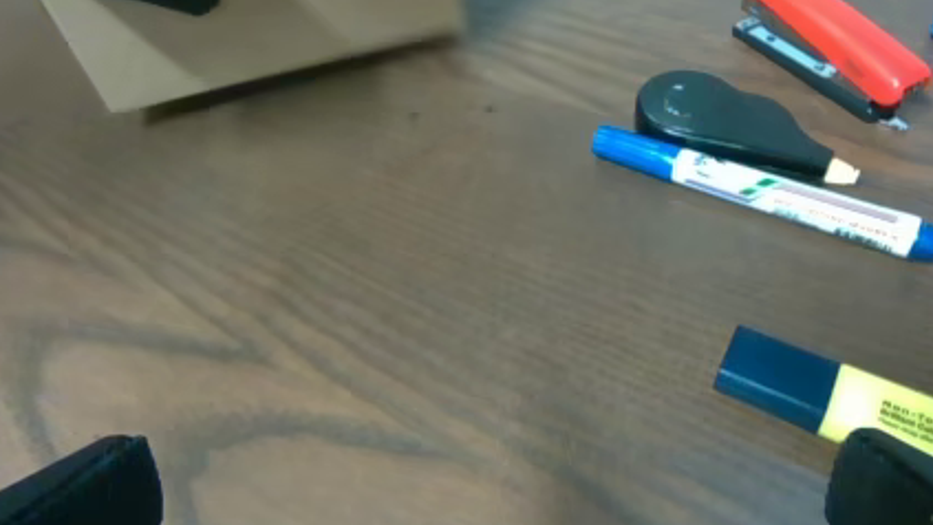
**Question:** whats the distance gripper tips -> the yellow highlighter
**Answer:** 0.161 m

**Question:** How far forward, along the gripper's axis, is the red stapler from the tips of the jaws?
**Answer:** 0.263 m

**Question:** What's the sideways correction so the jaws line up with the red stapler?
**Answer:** Right 0.144 m

